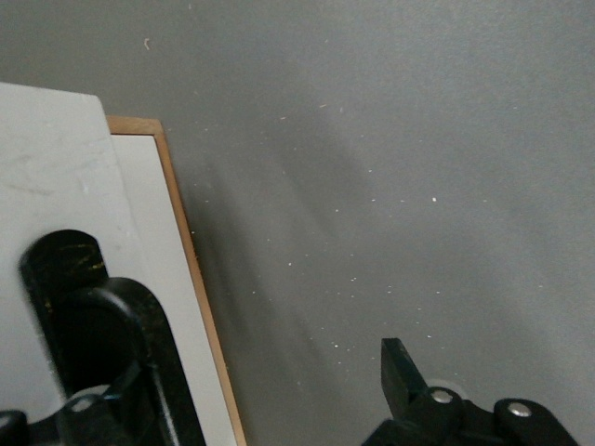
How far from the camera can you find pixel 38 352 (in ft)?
0.478

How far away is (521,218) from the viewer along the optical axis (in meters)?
0.210

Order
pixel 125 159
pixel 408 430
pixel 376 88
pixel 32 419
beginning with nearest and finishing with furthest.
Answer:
pixel 408 430 < pixel 32 419 < pixel 376 88 < pixel 125 159

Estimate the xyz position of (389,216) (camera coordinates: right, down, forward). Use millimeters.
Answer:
(58, -7, 236)

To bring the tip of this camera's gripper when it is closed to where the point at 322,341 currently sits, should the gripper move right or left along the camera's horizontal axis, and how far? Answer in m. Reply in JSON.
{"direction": "right", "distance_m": 0.027}

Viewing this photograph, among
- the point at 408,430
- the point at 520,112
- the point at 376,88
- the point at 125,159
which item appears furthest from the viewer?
the point at 125,159

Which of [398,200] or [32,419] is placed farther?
[398,200]

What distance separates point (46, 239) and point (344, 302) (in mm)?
184

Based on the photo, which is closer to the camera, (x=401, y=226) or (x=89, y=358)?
(x=89, y=358)

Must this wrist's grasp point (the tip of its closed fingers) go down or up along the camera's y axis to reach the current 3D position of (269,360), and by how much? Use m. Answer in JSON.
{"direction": "down", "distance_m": 0.048}

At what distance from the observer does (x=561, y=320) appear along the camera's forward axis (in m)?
0.215

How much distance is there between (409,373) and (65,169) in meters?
0.176

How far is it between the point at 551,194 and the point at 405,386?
0.155 meters

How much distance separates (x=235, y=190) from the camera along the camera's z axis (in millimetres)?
271

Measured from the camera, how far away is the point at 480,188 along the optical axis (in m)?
0.214

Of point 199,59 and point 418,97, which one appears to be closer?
point 418,97

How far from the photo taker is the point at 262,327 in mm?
290

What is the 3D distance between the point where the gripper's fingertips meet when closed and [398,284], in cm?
11.3

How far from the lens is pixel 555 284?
0.212 m

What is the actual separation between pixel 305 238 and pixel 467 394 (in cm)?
15.4

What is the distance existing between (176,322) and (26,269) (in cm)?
13.4

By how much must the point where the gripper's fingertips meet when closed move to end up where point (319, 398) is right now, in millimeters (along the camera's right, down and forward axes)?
(25, 75, 123)

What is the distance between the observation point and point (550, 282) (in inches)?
8.35

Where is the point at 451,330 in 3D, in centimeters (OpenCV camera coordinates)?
(10.1, 6.9, 23.9)

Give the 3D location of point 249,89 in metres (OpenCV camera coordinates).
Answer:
(-0.035, -0.096, 0.250)

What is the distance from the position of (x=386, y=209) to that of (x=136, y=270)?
155 mm

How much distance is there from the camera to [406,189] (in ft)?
0.751
